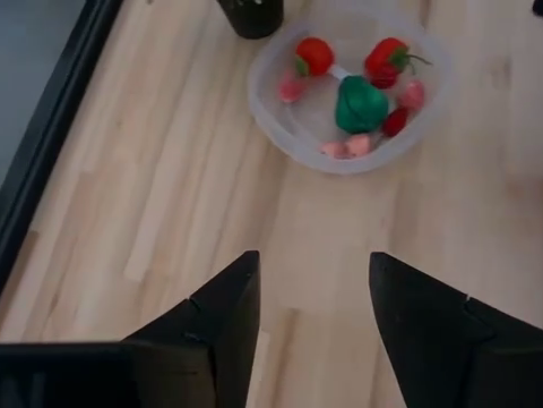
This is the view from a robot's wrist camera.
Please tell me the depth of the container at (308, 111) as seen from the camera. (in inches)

15.3 inches

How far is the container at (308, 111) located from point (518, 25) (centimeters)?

24.1 centimeters

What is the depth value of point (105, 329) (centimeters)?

35.8 centimeters

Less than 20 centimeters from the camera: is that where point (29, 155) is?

no

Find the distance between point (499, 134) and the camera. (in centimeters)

34.4 centimeters

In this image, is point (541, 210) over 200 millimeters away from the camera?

yes

